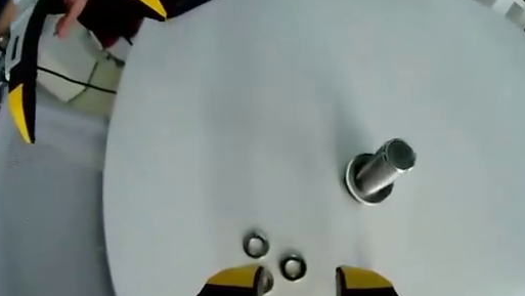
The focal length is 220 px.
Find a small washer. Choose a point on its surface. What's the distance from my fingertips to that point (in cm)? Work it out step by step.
Where the fingertips would meet: at (296, 274), depth: about 12.5 cm
Small washer: at (293, 265), depth: about 14.6 cm
Ahead = object depth - fingertip depth = 14.6 - 12.5 = 2.1 cm
Right of the fingertips: about -0.2 cm
Down from the fingertips: about 0.3 cm
Total distance = sqrt(ahead^2 + right^2 + down^2) = sqrt(2.1^2 + (-0.2)^2 + 0.3^2) = 2.1 cm
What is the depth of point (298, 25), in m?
0.211
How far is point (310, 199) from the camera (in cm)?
15.9
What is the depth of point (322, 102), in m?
0.180
